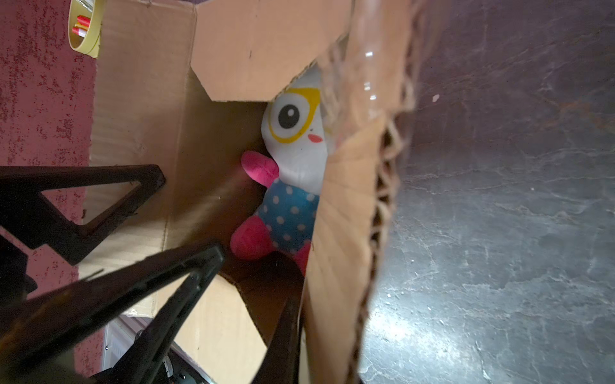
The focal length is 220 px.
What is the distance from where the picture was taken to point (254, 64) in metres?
0.12

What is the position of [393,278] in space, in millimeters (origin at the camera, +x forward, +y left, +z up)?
(235, -98, -94)

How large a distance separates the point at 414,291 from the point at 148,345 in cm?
22.8

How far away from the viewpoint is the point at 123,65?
0.15 meters

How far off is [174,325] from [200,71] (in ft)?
0.47

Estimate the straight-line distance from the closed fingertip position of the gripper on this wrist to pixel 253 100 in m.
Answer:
0.10

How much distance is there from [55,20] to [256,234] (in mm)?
670

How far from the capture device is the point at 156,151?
0.16 metres

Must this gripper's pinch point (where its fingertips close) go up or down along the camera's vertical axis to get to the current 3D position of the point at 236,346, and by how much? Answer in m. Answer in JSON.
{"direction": "down", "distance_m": 0.036}

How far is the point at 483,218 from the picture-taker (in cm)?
19.9

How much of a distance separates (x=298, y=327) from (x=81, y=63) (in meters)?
0.74

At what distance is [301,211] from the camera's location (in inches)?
8.03

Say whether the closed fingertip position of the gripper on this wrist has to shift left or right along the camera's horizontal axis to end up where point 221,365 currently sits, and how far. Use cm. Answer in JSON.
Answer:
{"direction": "left", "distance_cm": 4.8}

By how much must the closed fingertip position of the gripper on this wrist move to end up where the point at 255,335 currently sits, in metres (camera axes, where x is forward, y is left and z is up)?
(0.022, 0.025, -0.024)

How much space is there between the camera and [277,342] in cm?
7.0

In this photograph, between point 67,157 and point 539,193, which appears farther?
point 67,157

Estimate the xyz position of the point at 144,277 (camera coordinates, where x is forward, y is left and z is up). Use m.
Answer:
(0.074, 0.055, -0.029)

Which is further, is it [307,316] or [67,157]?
[67,157]

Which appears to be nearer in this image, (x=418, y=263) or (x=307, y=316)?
(x=307, y=316)

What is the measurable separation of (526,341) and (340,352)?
0.741 ft

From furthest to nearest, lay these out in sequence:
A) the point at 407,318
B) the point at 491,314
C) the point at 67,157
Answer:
the point at 67,157 > the point at 407,318 > the point at 491,314

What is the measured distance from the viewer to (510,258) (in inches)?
7.44

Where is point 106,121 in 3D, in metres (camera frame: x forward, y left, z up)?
(0.151, 0.138, 0.042)

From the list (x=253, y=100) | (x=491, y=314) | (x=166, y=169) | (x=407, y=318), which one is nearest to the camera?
(x=253, y=100)

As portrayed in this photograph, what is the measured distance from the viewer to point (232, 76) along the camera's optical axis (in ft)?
0.43

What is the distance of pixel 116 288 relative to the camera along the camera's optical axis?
0.227ft

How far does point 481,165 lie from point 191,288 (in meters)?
0.25
